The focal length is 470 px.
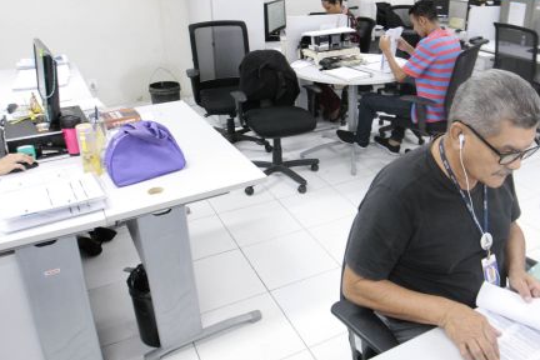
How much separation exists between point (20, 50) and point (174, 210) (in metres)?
4.01

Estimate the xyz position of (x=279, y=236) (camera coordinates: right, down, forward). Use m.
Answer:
(0.07, 0.36, 3.08)

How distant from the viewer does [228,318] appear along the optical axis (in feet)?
7.90

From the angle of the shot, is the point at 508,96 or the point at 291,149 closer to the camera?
the point at 508,96

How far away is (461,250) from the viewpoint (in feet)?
4.31

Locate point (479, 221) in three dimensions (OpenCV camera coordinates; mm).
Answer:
(622, 124, 1348)

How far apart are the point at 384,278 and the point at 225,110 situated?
9.13ft

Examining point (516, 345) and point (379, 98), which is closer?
point (516, 345)

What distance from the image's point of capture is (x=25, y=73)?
156 inches

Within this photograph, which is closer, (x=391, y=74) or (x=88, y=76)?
(x=391, y=74)

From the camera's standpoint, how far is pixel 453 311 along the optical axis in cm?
120

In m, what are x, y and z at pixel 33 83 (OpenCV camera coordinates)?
(-1.74, -0.73, 3.69)

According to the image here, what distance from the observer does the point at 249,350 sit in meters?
2.23

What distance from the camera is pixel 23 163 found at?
87.8 inches

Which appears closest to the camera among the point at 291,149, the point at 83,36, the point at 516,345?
the point at 516,345

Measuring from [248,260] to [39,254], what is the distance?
129 centimetres

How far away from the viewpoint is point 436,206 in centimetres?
127

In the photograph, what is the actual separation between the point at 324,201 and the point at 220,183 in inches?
61.3

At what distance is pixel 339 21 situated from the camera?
444cm

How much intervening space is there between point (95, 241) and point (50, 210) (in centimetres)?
130

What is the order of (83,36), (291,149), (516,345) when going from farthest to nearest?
(83,36), (291,149), (516,345)

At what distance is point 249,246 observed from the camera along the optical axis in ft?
9.83

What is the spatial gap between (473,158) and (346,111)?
12.4ft
